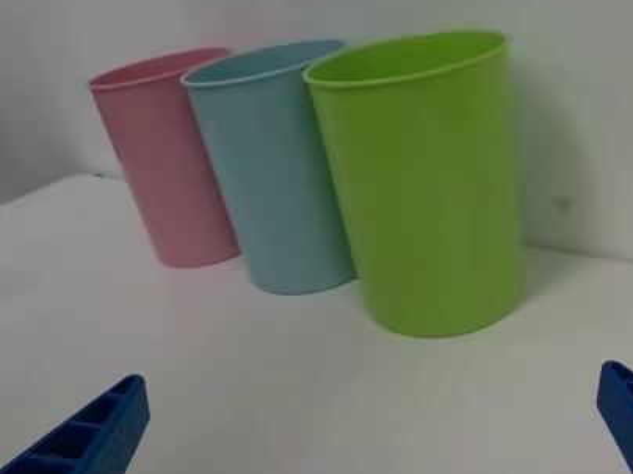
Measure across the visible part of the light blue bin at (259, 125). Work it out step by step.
Actual span ≈ 25.9 cm
Edge pixels: (261, 49), (273, 292)
Apparent span = √((273 − 261)² + (292 − 49)²) = 243 px
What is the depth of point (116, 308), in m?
0.662
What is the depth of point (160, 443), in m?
0.459
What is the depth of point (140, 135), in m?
0.649
